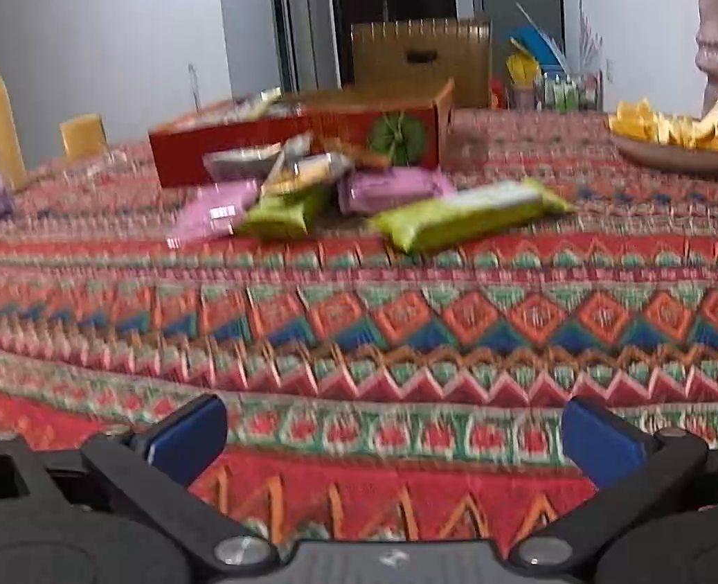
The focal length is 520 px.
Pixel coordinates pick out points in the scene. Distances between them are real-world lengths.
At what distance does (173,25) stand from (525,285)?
10.364ft

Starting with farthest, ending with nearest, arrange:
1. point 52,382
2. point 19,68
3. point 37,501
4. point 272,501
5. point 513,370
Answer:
1. point 19,68
2. point 52,382
3. point 513,370
4. point 272,501
5. point 37,501

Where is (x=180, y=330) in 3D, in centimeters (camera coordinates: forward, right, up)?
(28.1, -10.2, -2.2)

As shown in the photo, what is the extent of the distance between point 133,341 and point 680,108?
129.5 cm

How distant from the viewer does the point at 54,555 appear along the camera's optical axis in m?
0.050

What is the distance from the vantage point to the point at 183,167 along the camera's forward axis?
0.544m

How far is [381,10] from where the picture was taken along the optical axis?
4173 millimetres

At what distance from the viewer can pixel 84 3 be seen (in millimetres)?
2712

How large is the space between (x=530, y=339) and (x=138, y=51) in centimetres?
336.7

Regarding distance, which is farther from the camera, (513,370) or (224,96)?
(224,96)

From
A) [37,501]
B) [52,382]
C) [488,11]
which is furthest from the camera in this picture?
[488,11]

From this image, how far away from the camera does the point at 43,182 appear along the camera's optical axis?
2.431 feet

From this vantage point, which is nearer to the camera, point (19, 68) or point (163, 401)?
point (163, 401)

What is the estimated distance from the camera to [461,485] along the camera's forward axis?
0.167m

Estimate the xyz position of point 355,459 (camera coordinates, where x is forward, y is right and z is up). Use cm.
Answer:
(18.5, -0.2, -6.2)

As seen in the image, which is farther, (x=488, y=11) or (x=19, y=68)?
(x=19, y=68)

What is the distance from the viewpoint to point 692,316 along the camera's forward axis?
0.753ft

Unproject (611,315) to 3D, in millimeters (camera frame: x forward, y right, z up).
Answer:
(244, 130, -13)

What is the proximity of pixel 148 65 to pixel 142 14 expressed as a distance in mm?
339

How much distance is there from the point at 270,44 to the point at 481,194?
351.2 centimetres

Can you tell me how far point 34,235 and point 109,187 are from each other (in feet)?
0.500

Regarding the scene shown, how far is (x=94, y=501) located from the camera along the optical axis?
0.080 m

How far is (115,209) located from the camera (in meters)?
0.523
